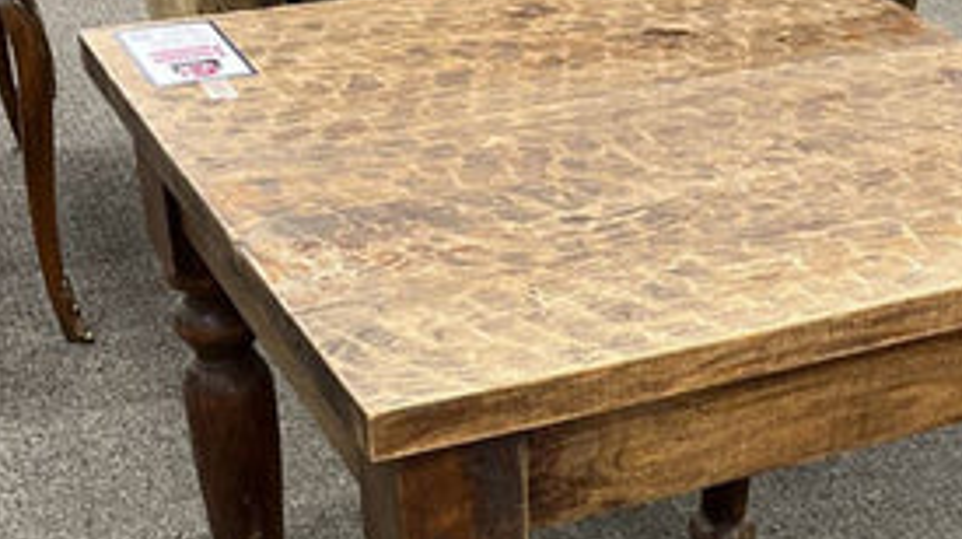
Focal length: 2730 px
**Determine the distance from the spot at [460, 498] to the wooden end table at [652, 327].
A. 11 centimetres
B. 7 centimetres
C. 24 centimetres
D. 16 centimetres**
D

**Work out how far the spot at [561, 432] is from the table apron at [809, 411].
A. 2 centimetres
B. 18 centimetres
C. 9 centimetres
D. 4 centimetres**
B

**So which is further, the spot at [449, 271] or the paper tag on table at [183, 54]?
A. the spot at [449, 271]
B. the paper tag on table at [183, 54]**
B

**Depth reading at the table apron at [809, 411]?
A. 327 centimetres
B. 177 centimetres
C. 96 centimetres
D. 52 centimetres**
B

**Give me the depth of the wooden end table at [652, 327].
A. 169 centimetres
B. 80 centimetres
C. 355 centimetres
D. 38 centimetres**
A

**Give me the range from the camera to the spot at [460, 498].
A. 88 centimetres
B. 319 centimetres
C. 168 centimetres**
C

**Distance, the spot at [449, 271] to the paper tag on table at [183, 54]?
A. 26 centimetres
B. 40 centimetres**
B

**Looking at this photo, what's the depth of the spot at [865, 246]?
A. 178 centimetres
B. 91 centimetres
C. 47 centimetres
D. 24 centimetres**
A

